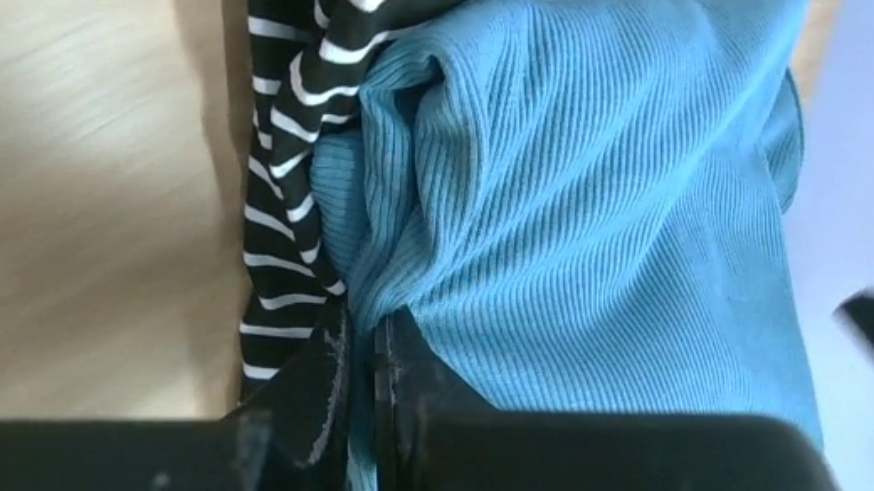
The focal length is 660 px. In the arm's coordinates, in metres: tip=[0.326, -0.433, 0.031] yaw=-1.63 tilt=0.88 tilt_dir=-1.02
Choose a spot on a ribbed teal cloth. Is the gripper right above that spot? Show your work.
Ribbed teal cloth: at (562, 184)
Where the gripper would land: (368, 306)
Gap right in the image ≈ 0.034 m
Gap up in the image ≈ 0.027 m
Image right, in the arm's axes = (cos(yaw), sin(yaw)) = (cos(-1.63), sin(-1.63)) = (-0.059, -0.998)
Image up, in the arm's axes = (-sin(yaw), cos(yaw)) = (0.998, -0.059)
Move = gap right * image right + gap up * image up = 0.034 * (-0.059, -0.998) + 0.027 * (0.998, -0.059) = (0.025, -0.036) m
New position = tip + move = (0.326, -0.433) + (0.025, -0.036) = (0.351, -0.469) m
Distance to move = sqrt(0.025^2 + (-0.036)^2) = 0.044 m
Lined up (within 0.02 m)? 0.044 >= 0.02, so no
